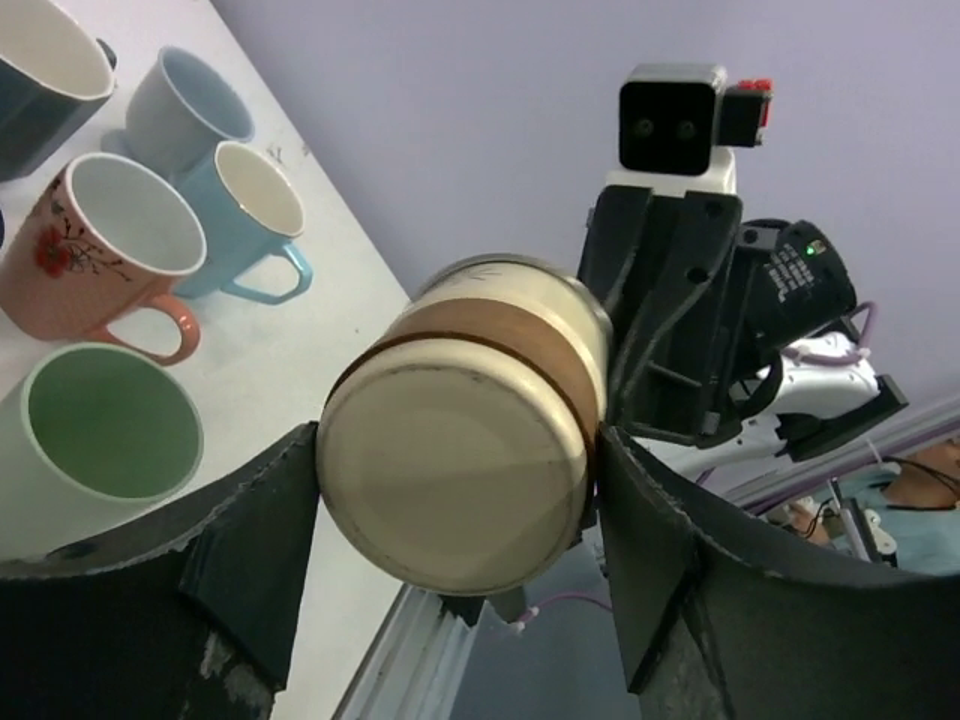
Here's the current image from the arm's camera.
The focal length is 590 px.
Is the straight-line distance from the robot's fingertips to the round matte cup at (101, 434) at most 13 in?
Yes.
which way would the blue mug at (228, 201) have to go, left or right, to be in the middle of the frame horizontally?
Right.
